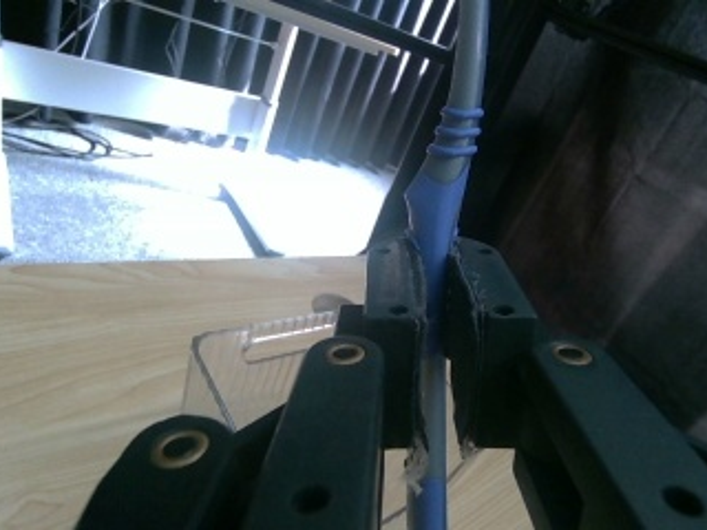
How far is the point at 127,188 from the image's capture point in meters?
1.619

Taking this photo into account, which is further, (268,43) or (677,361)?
(268,43)

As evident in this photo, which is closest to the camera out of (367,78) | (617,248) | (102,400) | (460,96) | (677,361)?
(460,96)

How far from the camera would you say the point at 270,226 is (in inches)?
69.03

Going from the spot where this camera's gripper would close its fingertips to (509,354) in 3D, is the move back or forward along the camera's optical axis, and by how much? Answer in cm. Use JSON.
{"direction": "back", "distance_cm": 3.4}

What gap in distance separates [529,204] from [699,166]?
1.538ft

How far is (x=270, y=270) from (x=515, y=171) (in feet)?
4.111

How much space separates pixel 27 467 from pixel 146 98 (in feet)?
4.687

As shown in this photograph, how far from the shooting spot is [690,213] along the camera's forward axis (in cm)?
115.3

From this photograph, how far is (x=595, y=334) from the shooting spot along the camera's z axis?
1351 mm

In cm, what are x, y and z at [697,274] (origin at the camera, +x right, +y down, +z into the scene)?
(86.9, 2.5, 115.1)

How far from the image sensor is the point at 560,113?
1386mm

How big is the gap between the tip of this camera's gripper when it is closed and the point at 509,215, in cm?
152.5

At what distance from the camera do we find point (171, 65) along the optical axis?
186.3 cm

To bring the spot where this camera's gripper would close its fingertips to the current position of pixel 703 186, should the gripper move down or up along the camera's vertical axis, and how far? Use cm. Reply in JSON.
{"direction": "up", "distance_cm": 20.1}

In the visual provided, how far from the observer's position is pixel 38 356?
291mm

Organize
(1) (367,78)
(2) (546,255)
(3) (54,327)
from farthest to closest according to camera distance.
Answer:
(1) (367,78) > (2) (546,255) > (3) (54,327)

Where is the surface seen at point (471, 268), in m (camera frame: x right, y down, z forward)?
(0.023, 0.001, 0.093)

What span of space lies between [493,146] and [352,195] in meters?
0.925

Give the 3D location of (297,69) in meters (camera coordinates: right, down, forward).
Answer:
(-0.253, -0.890, 2.189)

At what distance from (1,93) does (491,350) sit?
1.584m

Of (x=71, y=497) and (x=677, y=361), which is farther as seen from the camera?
(x=677, y=361)

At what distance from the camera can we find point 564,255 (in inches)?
55.36

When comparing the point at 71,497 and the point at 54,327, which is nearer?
the point at 71,497

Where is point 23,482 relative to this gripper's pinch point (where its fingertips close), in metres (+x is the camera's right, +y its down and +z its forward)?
(-0.172, 0.096, 0.121)

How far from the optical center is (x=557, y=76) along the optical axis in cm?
138.0

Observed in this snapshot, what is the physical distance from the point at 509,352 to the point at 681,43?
1.443 meters
